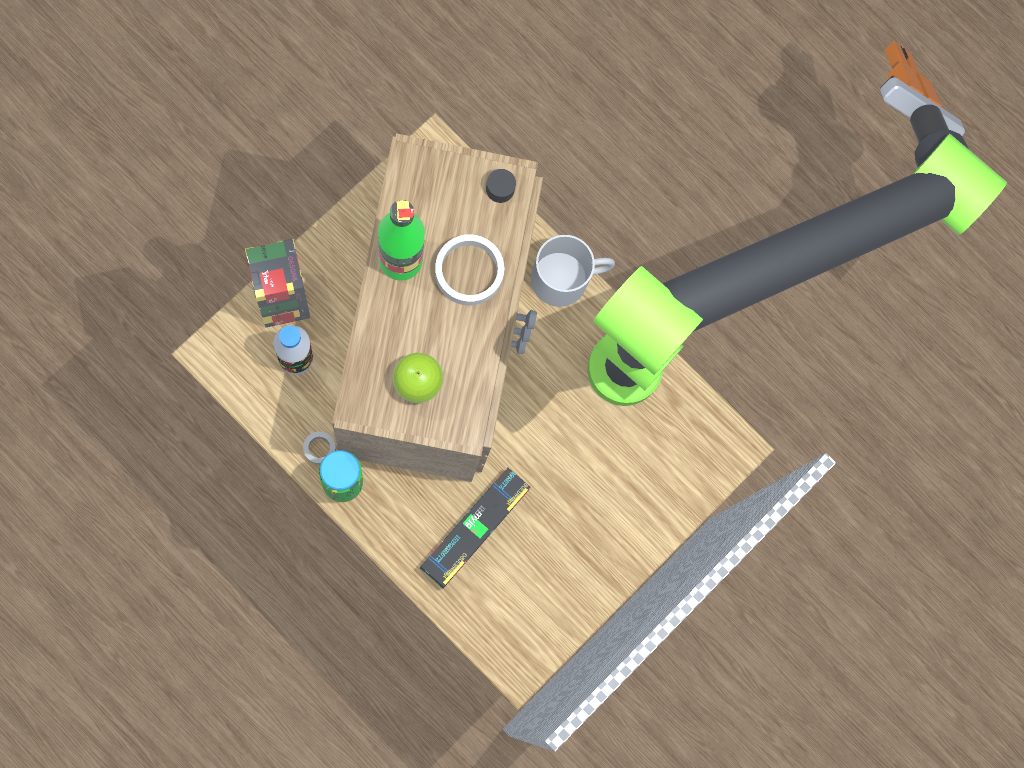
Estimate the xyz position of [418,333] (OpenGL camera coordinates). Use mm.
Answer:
(-127, 69, -2284)

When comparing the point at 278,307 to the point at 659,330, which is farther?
the point at 278,307

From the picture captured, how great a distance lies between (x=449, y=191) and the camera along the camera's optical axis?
2324 millimetres

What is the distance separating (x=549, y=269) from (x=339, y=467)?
47.4 cm

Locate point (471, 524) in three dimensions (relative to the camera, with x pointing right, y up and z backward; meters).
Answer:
(-0.060, -0.207, -2.479)

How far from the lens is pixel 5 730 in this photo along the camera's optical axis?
3.15 m

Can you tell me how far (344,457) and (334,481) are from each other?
0.121ft

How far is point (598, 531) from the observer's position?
2.53 m

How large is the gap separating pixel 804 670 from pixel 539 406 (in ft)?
3.39

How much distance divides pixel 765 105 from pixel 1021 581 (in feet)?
3.59

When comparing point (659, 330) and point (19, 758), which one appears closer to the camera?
point (659, 330)

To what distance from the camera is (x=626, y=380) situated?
8.163 feet

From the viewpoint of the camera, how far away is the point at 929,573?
3.33 metres

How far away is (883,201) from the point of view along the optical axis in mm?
2020

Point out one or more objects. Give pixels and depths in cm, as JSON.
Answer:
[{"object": "bottle", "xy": [401, 242], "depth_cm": 213.7}, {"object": "mug", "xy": [565, 270], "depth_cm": 259.5}]

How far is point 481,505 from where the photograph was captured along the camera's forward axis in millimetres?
2485

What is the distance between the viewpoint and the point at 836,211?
2009 millimetres

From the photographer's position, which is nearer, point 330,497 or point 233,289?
point 330,497
